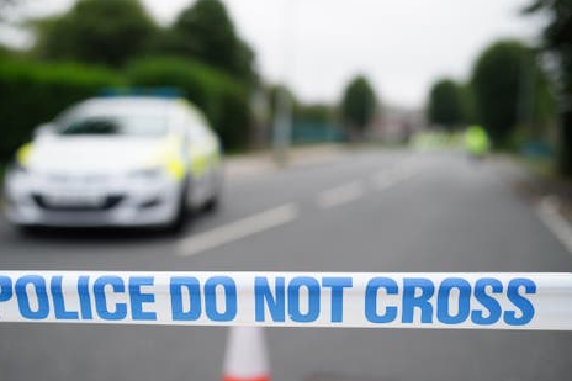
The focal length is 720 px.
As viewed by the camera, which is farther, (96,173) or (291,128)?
(291,128)

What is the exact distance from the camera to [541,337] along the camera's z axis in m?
5.09

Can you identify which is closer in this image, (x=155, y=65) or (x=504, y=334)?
(x=504, y=334)

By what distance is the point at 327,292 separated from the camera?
2181 millimetres

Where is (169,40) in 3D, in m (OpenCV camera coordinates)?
(-8.96, -11.56, 54.71)

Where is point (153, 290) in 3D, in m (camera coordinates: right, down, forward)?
(-0.40, 0.30, 2.18)

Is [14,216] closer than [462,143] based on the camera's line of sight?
Yes

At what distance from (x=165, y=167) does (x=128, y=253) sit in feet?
4.53

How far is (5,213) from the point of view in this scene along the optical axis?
10.5 meters

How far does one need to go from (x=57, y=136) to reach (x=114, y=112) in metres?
1.02

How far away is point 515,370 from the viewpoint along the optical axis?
4.29 metres

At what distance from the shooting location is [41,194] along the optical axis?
785cm

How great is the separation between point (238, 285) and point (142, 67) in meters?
28.0

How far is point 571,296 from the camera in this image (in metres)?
2.18

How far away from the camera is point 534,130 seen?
65092 millimetres

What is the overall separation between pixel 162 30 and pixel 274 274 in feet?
189

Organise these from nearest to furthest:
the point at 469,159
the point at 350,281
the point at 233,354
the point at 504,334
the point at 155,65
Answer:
the point at 350,281, the point at 233,354, the point at 504,334, the point at 155,65, the point at 469,159

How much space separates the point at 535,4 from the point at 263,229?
12.1 meters

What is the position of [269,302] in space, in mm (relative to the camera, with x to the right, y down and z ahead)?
(-51, 340, 2192)

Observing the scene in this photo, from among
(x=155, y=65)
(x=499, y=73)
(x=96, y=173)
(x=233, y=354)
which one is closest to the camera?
(x=233, y=354)

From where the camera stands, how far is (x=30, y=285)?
2.18 m

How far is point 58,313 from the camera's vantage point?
7.26ft

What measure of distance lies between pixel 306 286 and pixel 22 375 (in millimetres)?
2407
